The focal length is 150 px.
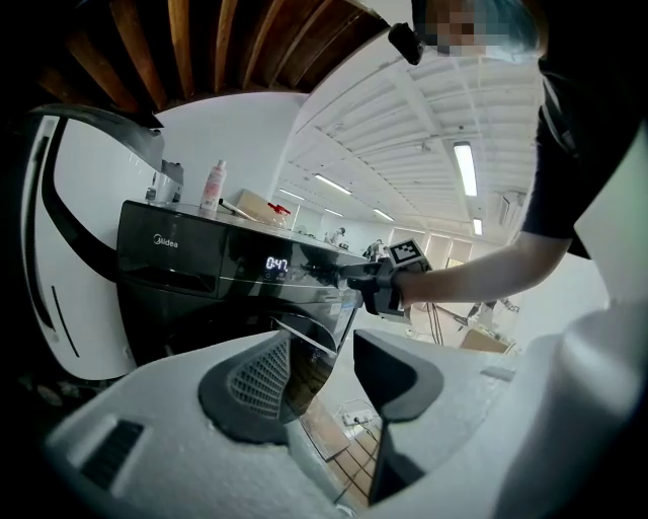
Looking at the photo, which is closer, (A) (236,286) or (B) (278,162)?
(A) (236,286)

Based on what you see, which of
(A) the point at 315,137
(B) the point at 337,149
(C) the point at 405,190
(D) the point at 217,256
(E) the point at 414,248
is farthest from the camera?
(C) the point at 405,190

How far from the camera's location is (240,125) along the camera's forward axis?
3.744 feet

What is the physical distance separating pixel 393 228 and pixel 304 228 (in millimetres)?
3940

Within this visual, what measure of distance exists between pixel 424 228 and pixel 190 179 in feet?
21.555

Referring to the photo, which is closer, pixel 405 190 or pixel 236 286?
pixel 236 286

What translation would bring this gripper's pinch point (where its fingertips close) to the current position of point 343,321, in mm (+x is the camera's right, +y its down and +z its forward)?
(54, 158, 351)

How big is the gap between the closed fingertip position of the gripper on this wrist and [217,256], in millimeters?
230

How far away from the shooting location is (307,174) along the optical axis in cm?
433.6

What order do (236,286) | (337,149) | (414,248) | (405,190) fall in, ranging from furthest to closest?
(405,190) → (337,149) → (414,248) → (236,286)

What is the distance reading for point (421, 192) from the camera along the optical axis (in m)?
3.171

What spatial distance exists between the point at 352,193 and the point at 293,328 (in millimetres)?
5176

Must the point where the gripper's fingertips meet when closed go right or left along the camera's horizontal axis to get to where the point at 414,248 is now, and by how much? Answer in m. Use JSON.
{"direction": "right", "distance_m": 0.173}

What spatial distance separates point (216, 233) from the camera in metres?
0.222

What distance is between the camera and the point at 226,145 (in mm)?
1150

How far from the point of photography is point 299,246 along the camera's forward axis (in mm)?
311

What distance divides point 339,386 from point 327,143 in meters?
3.456

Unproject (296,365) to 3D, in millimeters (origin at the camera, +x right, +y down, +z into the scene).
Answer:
(-70, 273, 328)

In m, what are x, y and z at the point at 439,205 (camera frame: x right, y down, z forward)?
(3.057, -1.337, 3.368)

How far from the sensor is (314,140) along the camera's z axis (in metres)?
2.285

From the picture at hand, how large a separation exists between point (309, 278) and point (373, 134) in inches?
104.48

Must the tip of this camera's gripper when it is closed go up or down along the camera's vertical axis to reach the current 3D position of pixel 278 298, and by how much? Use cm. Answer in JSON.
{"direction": "down", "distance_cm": 3.6}

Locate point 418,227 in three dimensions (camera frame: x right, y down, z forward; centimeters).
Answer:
(366.5, -109.6, 533.8)

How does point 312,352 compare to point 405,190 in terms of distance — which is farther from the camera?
point 405,190

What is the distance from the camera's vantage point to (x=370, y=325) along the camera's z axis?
2.461 meters

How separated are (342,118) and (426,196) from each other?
2.768m

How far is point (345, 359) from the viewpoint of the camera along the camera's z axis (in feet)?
4.959
